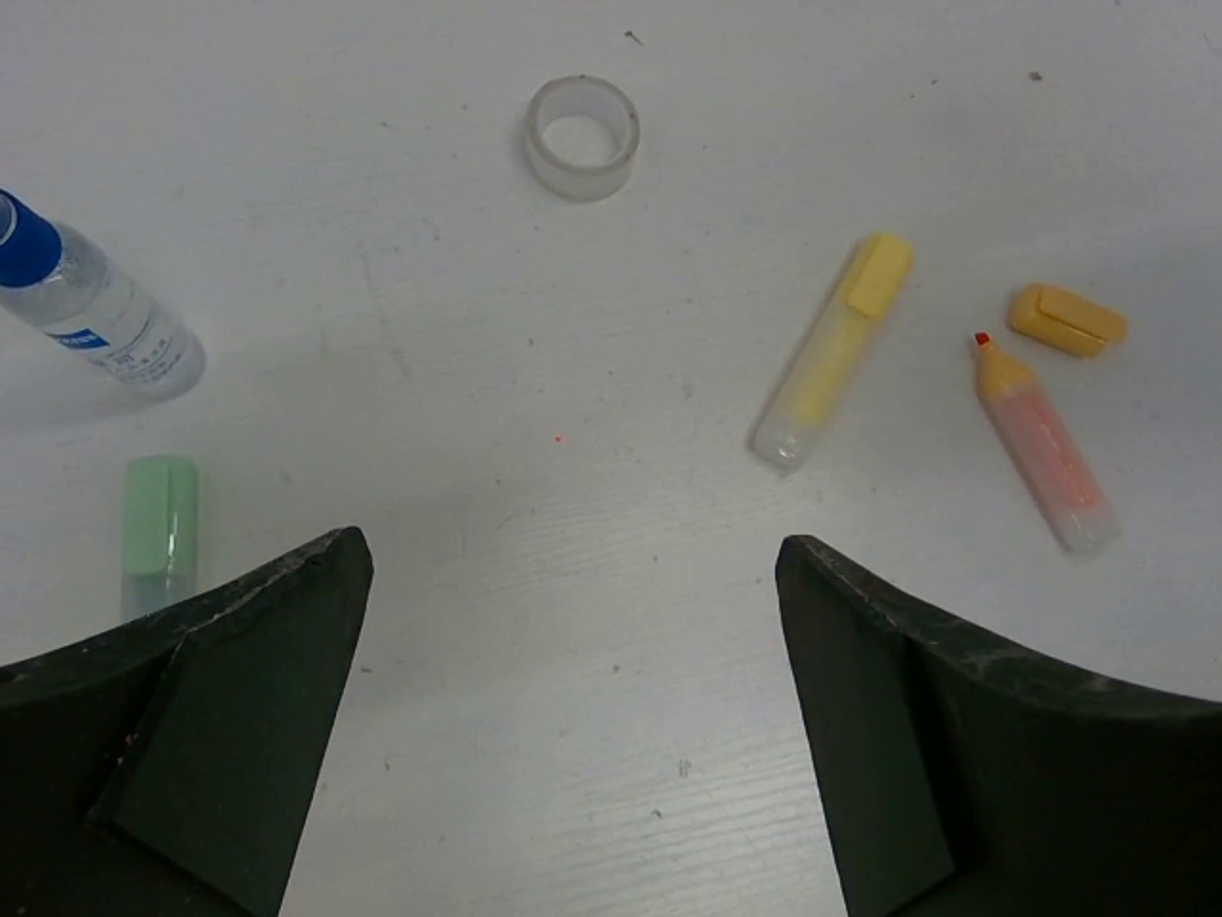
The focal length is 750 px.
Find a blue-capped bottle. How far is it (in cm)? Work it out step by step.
Location: (98, 304)
Edges: (60, 344), (113, 264)
Apparent span = sqrt((113 - 60)^2 + (344 - 264)^2) = 96 px
Real span ≈ 3.1 cm
Distance from the camera = focal length * real span / apparent span = 750 * 3.1 / 96 = 24.2 cm
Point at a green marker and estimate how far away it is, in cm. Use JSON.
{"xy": [159, 524], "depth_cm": 27.2}
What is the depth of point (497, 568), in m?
0.30
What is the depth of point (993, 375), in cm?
32.6
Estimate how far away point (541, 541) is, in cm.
30.0
